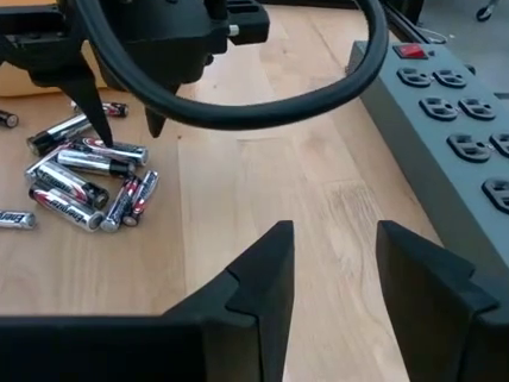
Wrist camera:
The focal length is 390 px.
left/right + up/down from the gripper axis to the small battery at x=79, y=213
143 millimetres to the left, then 49 millimetres down
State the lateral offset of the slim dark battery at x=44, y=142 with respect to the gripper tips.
191 millimetres to the left
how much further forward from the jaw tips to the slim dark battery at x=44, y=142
approximately 164 millimetres
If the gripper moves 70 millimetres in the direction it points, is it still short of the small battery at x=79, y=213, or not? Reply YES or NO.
YES
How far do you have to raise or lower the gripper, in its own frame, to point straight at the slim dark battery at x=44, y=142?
20 millimetres down
